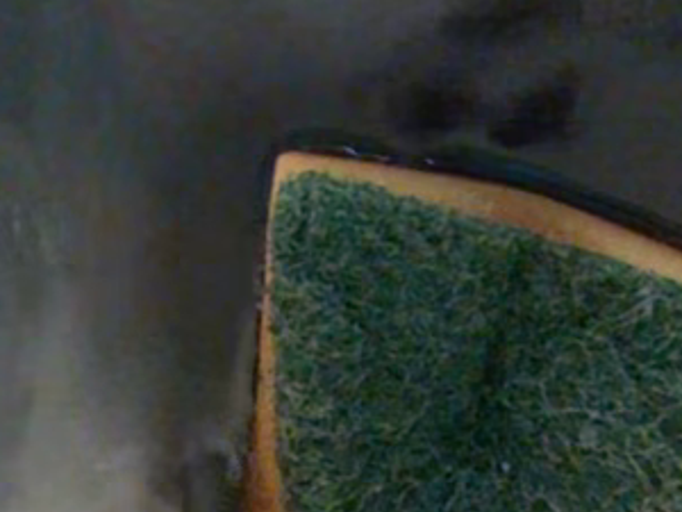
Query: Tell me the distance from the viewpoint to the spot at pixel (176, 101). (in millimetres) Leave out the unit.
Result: 98
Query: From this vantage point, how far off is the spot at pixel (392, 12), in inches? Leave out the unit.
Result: 3.7
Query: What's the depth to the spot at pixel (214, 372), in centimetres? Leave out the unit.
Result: 10.2
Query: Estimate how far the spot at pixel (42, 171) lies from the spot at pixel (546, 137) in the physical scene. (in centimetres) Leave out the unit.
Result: 6.7
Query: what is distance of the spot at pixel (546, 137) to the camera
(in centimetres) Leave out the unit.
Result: 9.3
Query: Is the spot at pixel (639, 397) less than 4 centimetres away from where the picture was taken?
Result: No
